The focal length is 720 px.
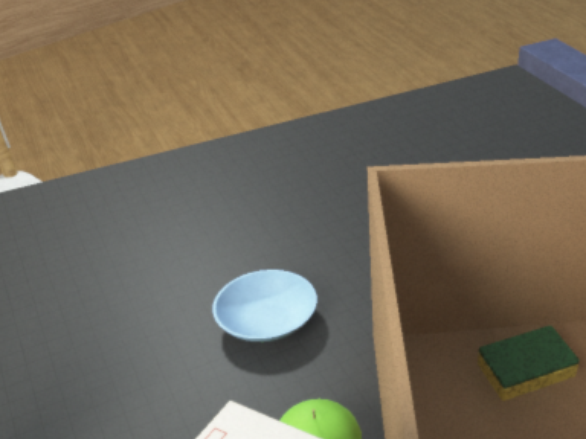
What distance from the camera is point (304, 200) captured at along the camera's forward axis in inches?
40.61

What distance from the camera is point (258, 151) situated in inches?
45.24

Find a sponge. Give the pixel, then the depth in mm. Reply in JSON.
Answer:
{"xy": [527, 362], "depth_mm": 705}

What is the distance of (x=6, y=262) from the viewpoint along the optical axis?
38.26 inches

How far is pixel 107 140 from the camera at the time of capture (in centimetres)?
277.1

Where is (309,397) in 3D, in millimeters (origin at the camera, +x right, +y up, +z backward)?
(17, -183, -739)

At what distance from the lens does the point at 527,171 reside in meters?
0.665

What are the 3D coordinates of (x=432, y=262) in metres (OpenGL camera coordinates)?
(0.143, -0.045, -0.731)

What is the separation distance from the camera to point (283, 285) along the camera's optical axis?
34.02 inches

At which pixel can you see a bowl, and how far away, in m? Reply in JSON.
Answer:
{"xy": [264, 305], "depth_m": 0.854}

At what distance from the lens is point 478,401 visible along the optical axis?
70.3 centimetres

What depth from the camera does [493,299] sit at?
0.760 metres
